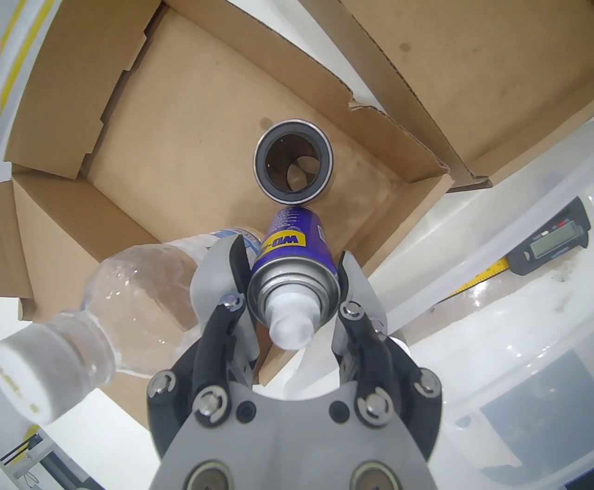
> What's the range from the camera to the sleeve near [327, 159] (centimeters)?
It's about 13.3 cm away.
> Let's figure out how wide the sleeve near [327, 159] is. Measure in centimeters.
Maybe 5.1 cm.
